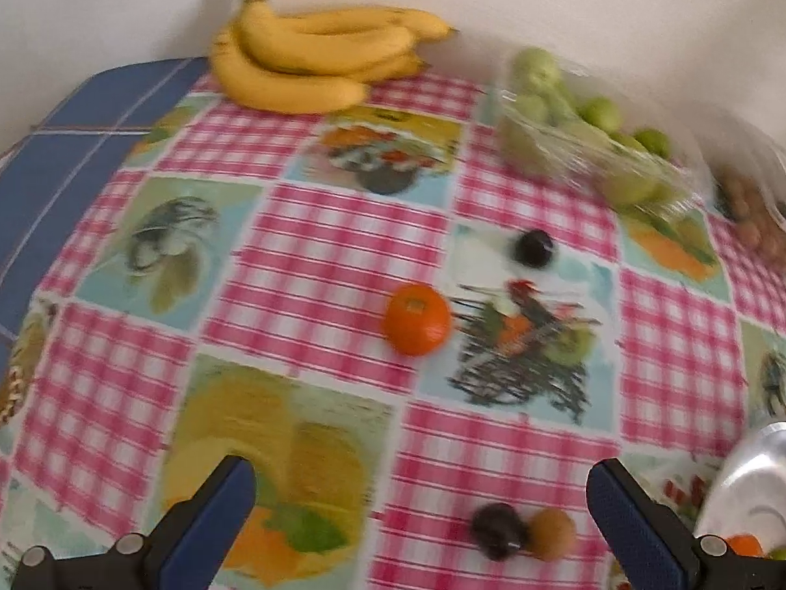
[INFO] camera-to-kiwi at column 551, row 533 distance: 16.3 centimetres
[INFO] object width the dark plum at column 534, row 247: 2.6 centimetres
[INFO] measured depth of the dark plum at column 534, row 247: 22.9 centimetres
